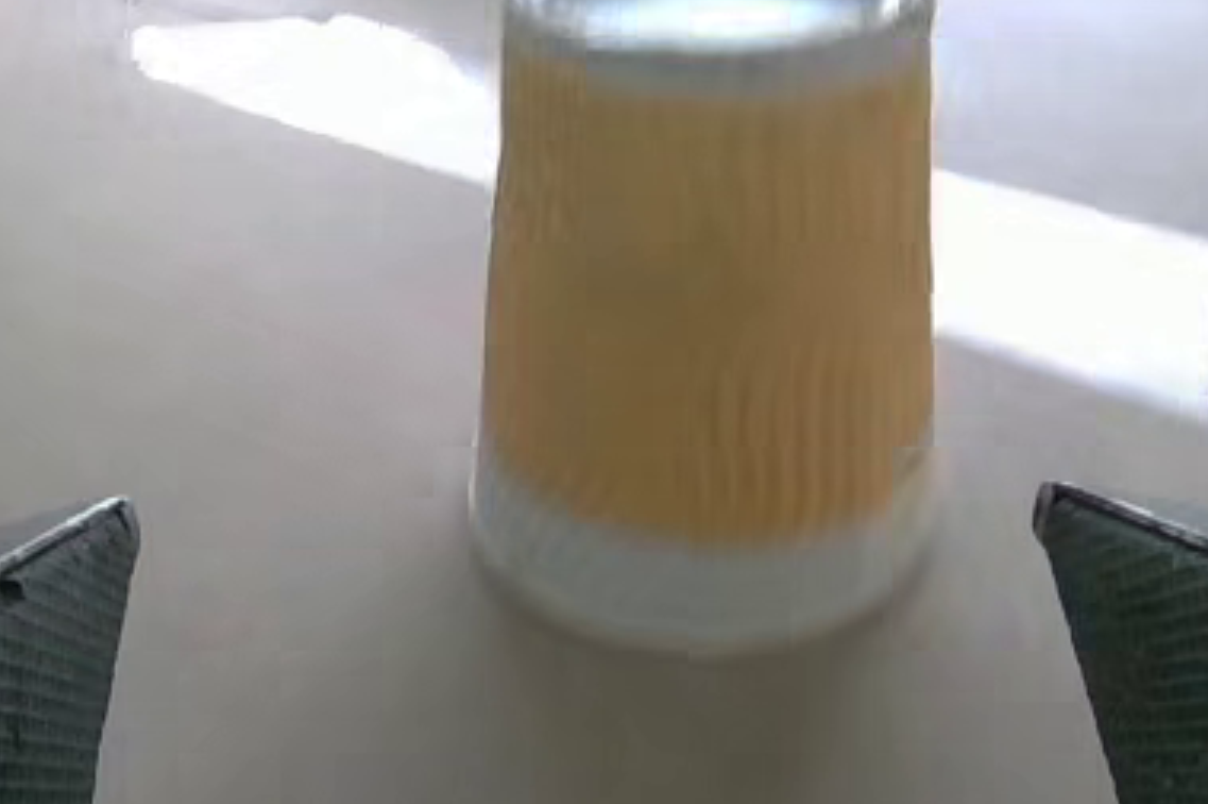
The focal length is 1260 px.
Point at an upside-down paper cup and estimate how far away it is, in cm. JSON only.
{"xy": [715, 266], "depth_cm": 15.7}
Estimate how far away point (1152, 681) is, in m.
0.086
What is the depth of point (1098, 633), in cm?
9.4
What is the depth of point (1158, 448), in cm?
19.2
